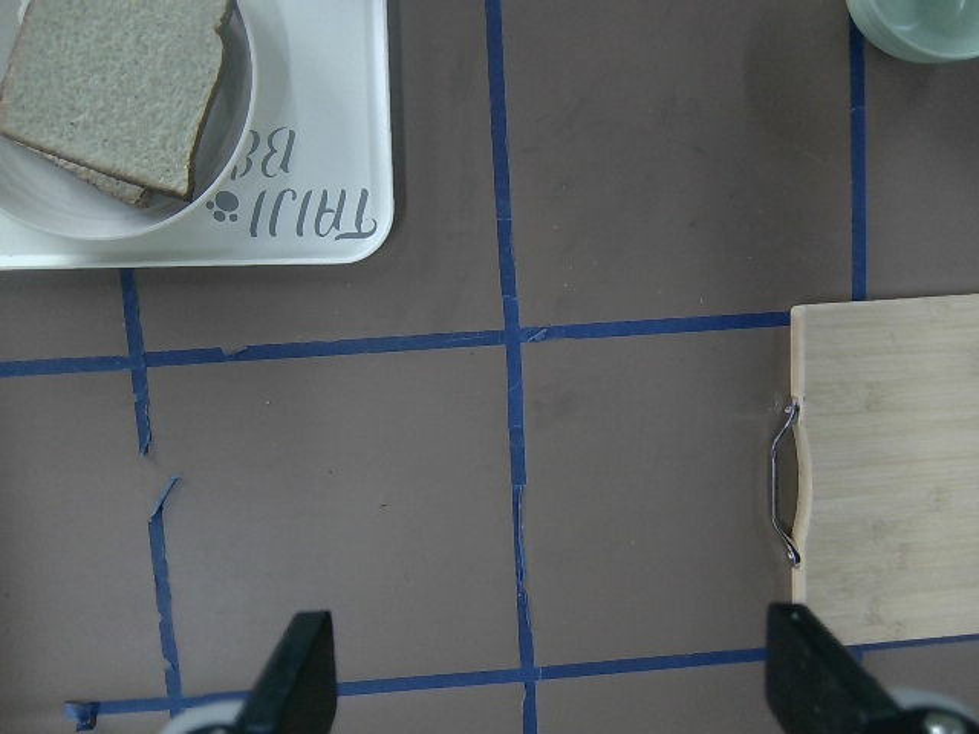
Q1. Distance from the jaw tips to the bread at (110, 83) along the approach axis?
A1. 26.1 centimetres

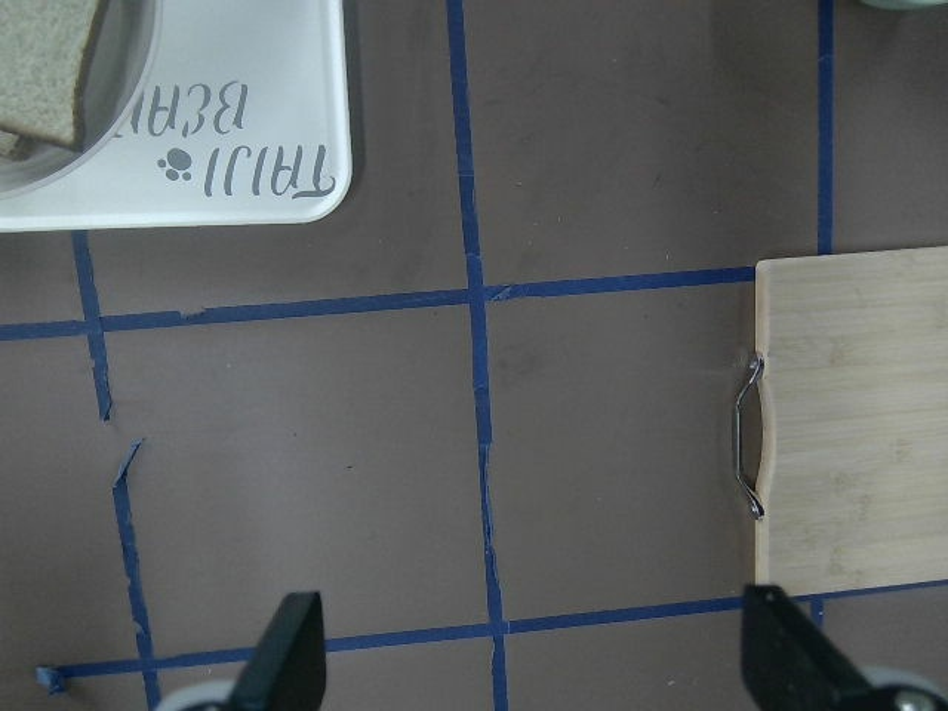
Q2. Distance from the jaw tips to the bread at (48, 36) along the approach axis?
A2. 22.8 centimetres

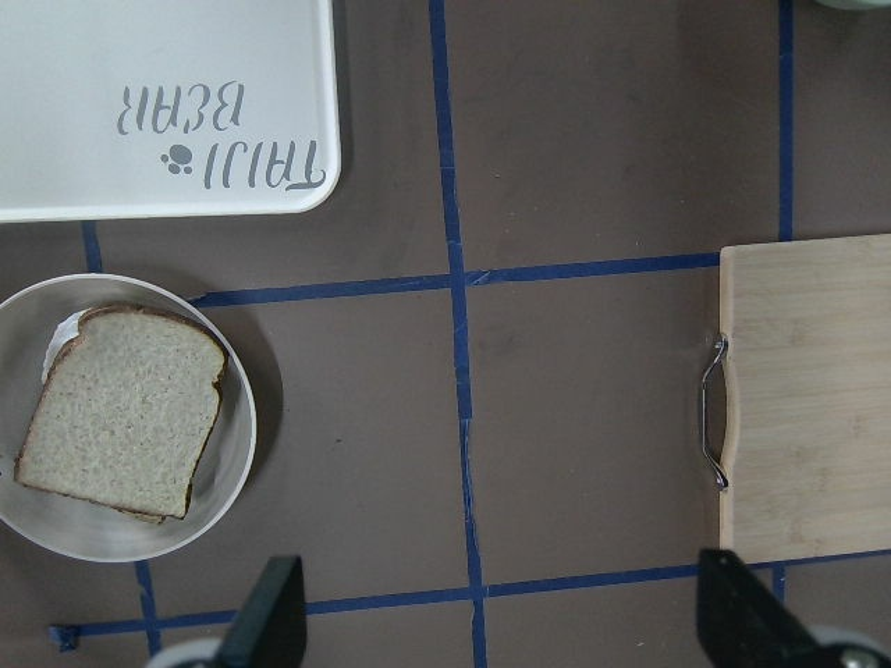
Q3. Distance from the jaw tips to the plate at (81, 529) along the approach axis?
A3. 28.0 centimetres

